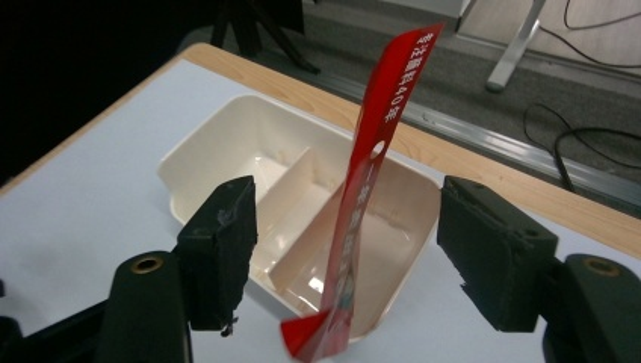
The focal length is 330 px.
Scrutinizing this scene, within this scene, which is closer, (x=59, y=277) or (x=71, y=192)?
(x=59, y=277)

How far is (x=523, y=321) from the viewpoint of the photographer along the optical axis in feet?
0.233

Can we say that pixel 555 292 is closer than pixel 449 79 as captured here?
Yes

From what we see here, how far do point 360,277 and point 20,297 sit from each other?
0.352 meters

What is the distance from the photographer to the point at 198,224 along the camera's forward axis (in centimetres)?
7.3

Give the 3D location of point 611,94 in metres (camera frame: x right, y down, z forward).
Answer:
(1.225, -0.364, 1.371)

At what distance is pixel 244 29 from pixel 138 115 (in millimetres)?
1159

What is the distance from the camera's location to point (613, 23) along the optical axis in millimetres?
1569

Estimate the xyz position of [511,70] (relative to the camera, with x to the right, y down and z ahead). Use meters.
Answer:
(0.834, -0.482, 1.419)

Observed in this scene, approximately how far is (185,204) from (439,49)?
1.596m

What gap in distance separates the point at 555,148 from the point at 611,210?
1.056m

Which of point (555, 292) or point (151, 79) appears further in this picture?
point (151, 79)

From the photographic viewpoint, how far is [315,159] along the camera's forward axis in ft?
1.170

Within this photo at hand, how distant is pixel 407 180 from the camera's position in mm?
292

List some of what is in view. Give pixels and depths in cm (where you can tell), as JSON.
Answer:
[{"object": "packet", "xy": [362, 197]}, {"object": "tray", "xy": [227, 142], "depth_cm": 36.7}]

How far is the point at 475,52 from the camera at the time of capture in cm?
156.7

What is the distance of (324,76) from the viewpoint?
1.559 metres

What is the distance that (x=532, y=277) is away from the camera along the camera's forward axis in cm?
6.8
